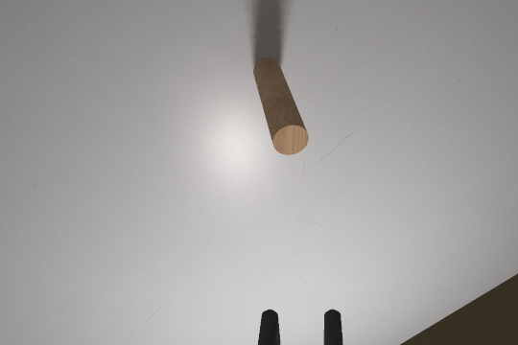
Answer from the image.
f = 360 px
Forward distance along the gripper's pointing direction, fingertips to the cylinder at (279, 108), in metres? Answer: 0.130 metres.
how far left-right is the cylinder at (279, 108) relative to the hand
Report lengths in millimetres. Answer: 16 millimetres left.
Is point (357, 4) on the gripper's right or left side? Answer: Right.
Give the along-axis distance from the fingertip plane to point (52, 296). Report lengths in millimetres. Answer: 178 millimetres.
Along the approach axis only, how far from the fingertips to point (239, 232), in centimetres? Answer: 21.7 centimetres.
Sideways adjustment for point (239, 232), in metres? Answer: 0.071 metres left.
